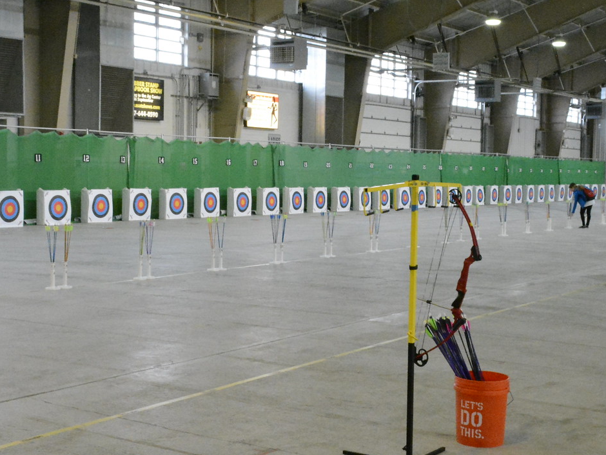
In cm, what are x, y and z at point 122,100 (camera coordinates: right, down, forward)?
(-613, -430, 3046)

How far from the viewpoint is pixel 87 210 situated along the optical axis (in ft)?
91.6

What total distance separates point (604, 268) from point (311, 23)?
2327 cm

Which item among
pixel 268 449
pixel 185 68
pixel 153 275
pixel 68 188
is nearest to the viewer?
pixel 268 449

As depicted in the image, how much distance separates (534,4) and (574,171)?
18732 mm

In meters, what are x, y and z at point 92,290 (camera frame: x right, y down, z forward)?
(-3.15, 0.95, 13.40)

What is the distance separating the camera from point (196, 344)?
31.3 feet

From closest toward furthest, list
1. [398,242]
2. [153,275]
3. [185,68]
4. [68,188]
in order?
[153,275], [398,242], [68,188], [185,68]

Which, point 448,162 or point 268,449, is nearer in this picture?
point 268,449

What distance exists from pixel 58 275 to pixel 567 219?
21.4 metres

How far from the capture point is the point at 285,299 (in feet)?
42.6

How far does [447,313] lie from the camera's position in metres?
11.9

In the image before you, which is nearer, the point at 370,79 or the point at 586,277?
the point at 586,277

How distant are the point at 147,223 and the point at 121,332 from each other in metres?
5.40

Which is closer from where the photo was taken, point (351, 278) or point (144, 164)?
point (351, 278)

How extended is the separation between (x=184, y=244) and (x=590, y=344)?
12983 millimetres

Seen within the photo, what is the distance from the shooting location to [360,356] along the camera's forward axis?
9093 millimetres

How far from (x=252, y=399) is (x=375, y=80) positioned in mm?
38366

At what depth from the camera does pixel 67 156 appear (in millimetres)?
27676

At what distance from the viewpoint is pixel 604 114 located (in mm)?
60923

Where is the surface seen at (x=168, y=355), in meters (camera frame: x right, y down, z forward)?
(-1.35, 1.28, 8.96)

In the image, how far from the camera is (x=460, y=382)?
611 centimetres

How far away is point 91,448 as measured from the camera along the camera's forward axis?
595cm
